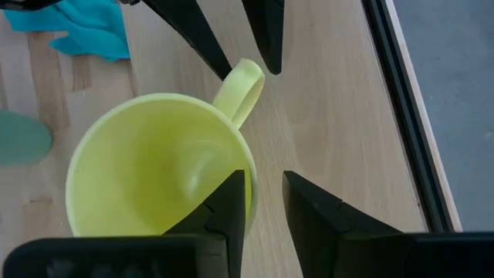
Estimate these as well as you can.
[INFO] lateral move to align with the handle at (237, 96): left: 1.5 centimeters
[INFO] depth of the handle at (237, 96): 12.3 centimeters
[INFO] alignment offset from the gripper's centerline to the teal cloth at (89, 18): left: 21.9 centimeters / up: 8.9 centimeters
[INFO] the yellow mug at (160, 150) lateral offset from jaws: left: 6.1 centimeters
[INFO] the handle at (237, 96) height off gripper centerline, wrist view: up: 3.2 centimeters
